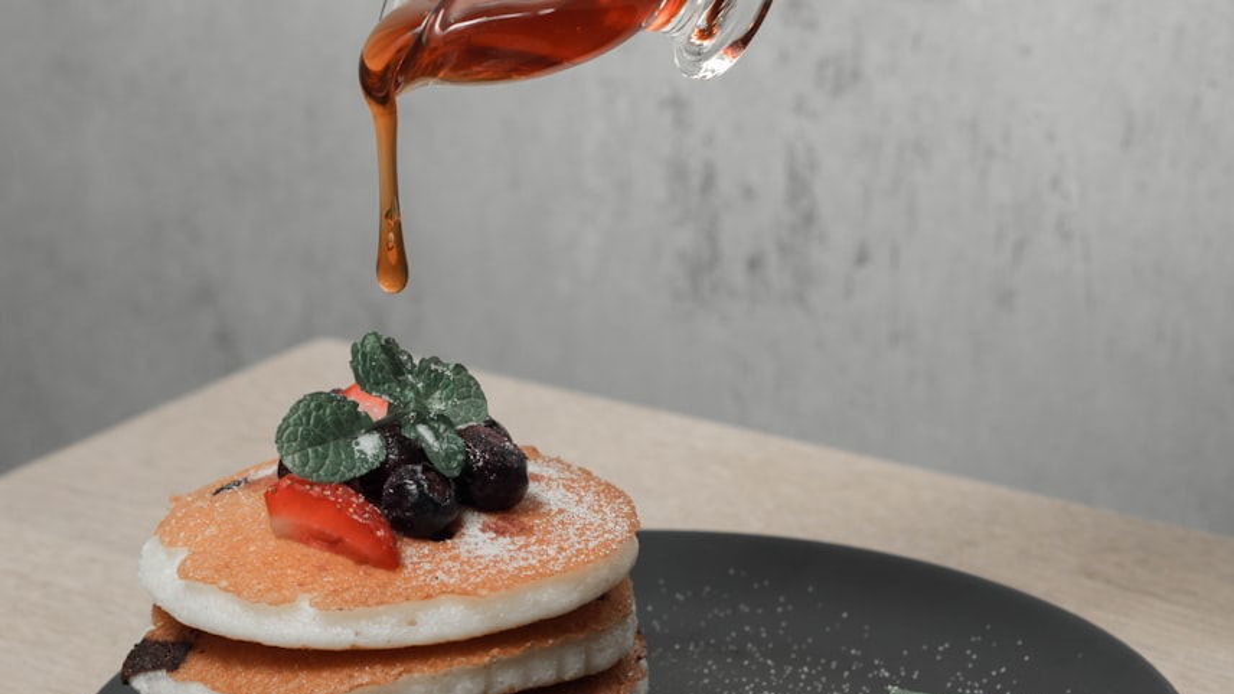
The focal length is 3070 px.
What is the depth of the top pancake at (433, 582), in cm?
61.3
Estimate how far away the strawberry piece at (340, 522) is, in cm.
61.6
